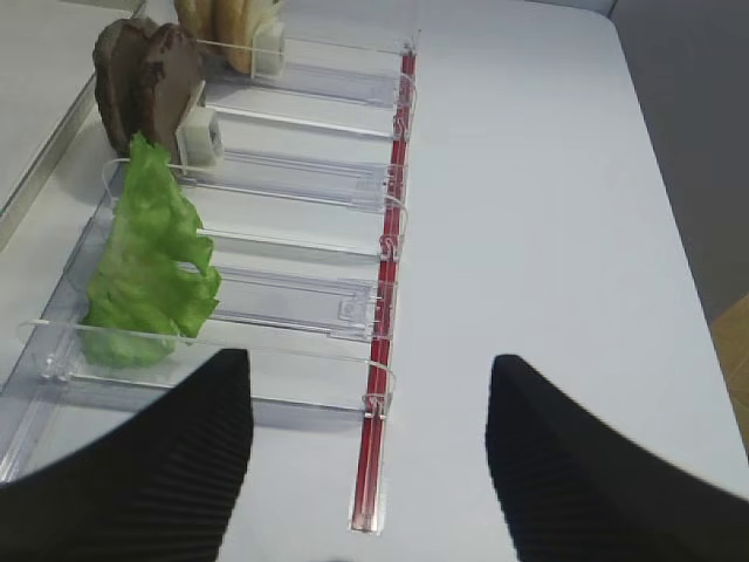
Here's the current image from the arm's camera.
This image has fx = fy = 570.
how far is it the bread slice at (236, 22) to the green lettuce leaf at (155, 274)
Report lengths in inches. It's about 8.5 inches.
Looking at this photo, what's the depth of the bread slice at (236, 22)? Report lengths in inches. Its depth is about 15.7 inches.
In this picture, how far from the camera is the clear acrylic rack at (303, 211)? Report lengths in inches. 15.0 inches or so.
